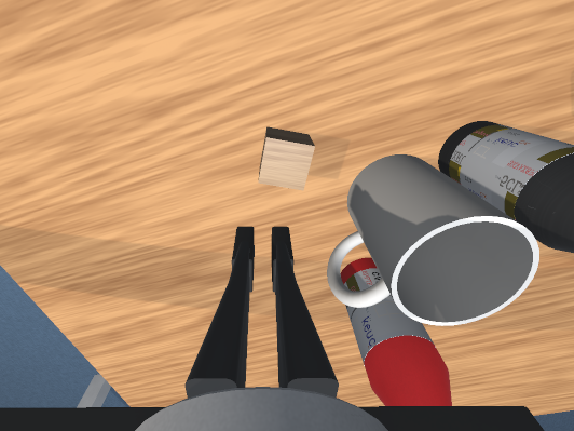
- How far is the mug at (448, 261) away from the block at (286, 159) in inches?
- 5.3 inches
- How far is the bottle at (395, 347) away from the spot at (364, 298) in inches?
- 1.7 inches
- How far is the spot at (423, 128) away from the spot at (531, 0) in inches?
- 3.6 inches
- How far is the spot at (354, 166) away from the spot at (0, 16) in inches?
- 10.2 inches
- How far is the spot at (494, 108) away from the spot at (338, 32) in inches?
- 4.9 inches
- Which one is farther, camera-wise: the mug at (448, 261) or the spot at (338, 32)?
- the mug at (448, 261)
- distance camera the bottle at (395, 347)
I need it in inches.
- 7.6 inches
